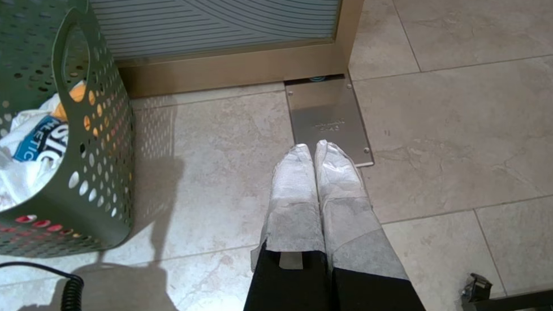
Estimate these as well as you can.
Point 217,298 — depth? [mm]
approx. 669 millimeters

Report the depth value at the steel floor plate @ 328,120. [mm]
approx. 793 millimeters

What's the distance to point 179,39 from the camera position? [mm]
approx. 688 millimeters

